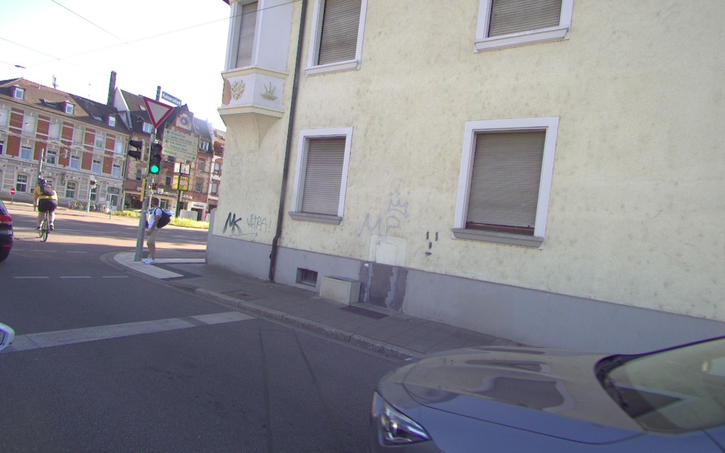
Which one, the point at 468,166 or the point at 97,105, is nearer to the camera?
the point at 468,166

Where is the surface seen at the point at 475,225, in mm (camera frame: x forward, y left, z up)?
(6845, -2052, 190)

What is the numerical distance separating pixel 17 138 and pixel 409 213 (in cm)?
5683

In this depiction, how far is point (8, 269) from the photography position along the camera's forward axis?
7094mm

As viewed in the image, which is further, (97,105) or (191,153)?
(97,105)

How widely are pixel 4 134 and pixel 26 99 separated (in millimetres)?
5212

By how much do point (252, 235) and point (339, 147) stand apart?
3201 millimetres

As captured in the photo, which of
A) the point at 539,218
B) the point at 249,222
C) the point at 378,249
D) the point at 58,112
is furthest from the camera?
the point at 58,112

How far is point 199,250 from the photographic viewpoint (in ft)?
52.4

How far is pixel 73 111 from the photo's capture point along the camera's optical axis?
48624mm

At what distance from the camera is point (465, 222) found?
686cm

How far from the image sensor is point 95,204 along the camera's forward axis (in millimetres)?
51639

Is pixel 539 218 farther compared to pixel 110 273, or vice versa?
pixel 110 273

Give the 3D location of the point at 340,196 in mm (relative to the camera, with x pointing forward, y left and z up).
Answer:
(8249, 534, 861)

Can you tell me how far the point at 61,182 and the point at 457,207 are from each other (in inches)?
2302

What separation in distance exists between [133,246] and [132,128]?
166 feet

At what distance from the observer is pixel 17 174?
4460 cm

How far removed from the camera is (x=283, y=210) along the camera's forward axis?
8953 millimetres

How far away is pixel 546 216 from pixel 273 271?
5.99 meters

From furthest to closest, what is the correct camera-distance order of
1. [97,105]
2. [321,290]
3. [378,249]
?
1. [97,105]
2. [321,290]
3. [378,249]

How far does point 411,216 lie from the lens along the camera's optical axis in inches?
288

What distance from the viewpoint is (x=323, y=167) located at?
8670 mm

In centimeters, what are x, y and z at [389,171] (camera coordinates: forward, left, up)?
(759, -53, 127)
